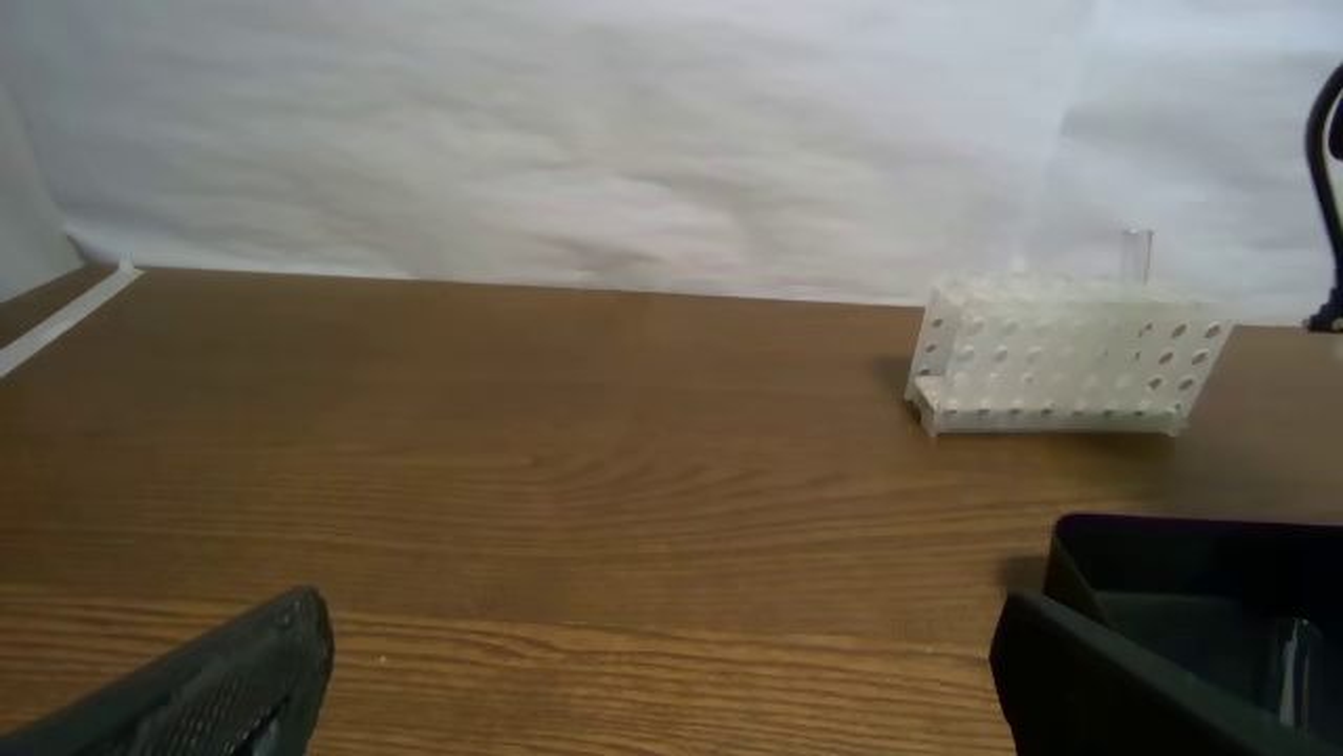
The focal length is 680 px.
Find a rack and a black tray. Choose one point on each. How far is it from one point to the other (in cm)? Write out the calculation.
Rack: pixel (1071, 358), depth: about 43.5 cm
Black tray: pixel (1207, 578), depth: about 33.1 cm
Gap in the image plane: about 11.2 cm
Depth gap = 43.5 - 33.1 = 10.4 cm
Distance = sqrt(gap in the image plane^2 + depth gap^2) = sqrt(11.2^2 + 10.4^2) = 15.3 cm
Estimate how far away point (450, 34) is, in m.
0.55
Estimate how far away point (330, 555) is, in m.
0.34
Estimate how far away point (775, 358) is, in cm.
53.9
